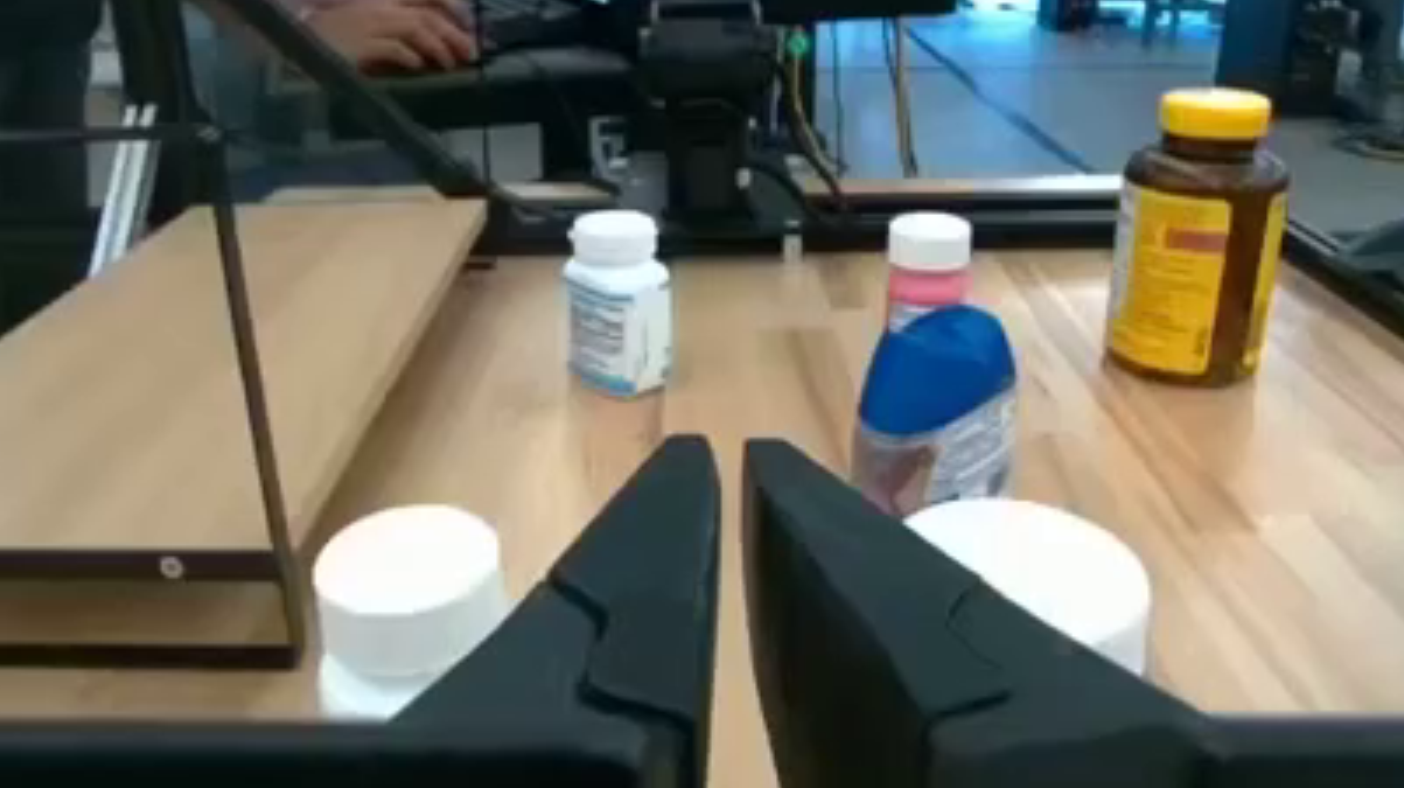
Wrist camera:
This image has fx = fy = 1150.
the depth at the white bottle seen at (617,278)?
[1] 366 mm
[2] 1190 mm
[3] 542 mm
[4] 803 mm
3
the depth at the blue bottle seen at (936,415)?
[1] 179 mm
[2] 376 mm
2
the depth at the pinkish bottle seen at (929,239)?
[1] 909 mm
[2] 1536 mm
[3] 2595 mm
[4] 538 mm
4
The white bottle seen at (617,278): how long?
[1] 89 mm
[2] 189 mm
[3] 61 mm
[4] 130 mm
1
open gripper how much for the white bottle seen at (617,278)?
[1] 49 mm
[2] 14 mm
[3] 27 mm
1
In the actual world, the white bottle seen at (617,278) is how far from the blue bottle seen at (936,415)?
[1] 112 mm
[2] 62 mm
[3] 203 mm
3
